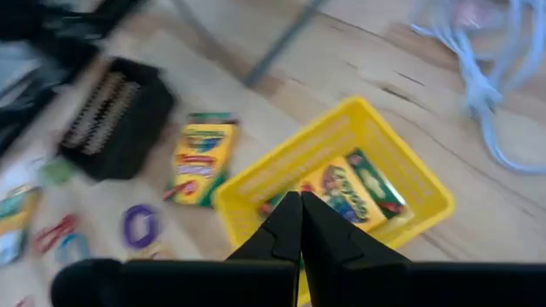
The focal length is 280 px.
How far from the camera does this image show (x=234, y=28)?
401 mm

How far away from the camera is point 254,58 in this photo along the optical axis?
1.203 feet

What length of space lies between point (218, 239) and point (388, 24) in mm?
296

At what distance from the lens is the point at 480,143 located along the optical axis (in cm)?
23.8

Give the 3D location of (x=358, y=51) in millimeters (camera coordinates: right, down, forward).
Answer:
(94, -113, 313)

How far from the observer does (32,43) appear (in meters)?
0.449

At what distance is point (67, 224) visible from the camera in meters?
0.389

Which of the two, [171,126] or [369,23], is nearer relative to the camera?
[369,23]

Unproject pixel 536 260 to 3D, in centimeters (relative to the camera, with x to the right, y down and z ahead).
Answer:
(18.8, 7.6, 20.1)

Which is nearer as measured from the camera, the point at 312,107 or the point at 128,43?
the point at 312,107

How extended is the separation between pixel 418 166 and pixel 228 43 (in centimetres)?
30.2

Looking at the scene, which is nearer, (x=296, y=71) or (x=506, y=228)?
(x=506, y=228)

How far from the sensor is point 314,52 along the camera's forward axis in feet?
1.096

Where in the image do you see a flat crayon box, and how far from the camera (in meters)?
[349, 190], 0.251 meters

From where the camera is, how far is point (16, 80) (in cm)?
56.2

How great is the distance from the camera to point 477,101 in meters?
0.223

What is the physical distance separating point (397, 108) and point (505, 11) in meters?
0.130

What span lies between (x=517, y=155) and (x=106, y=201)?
44.9 cm
